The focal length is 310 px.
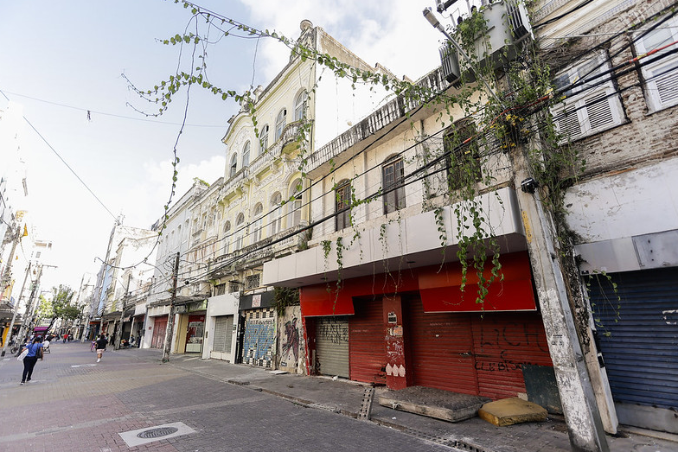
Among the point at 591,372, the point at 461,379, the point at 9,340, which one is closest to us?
the point at 591,372

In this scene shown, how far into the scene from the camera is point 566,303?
472 centimetres

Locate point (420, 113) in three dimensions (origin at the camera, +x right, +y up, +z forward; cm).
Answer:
(252, 347, 961)

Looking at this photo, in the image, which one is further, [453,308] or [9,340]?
[9,340]

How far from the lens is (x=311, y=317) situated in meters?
13.2

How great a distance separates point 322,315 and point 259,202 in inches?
349

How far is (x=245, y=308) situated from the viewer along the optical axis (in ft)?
54.5

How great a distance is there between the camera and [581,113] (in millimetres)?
6910

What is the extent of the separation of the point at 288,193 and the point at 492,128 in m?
11.3

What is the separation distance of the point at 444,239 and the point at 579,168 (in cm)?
316

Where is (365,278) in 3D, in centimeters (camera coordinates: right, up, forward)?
(90, -180, 1067)

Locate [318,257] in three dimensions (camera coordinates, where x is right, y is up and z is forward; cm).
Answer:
(-69, -104, 1046)

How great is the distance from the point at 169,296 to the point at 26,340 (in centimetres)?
2506

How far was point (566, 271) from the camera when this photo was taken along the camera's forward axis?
6103 mm

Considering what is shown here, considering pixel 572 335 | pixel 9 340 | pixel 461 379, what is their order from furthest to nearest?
pixel 9 340
pixel 461 379
pixel 572 335

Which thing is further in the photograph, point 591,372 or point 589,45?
point 589,45

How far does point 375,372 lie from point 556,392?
5375mm

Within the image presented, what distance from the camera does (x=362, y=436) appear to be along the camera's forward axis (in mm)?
5760

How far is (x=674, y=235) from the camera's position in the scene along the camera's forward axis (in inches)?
206

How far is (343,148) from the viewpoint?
39.2 feet

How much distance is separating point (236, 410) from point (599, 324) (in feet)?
26.8

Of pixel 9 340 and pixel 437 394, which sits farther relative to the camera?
pixel 9 340

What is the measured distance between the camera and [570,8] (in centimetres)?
740
